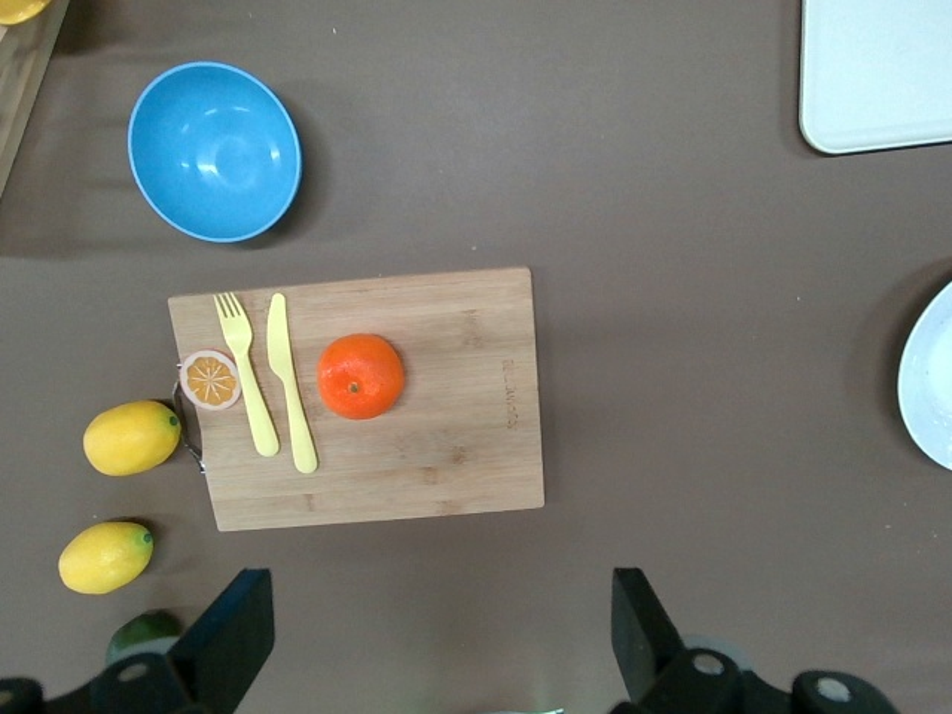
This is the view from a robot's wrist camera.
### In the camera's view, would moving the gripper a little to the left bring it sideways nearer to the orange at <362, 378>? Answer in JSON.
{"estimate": "yes"}

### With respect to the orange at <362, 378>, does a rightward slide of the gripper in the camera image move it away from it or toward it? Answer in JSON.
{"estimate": "away from it"}

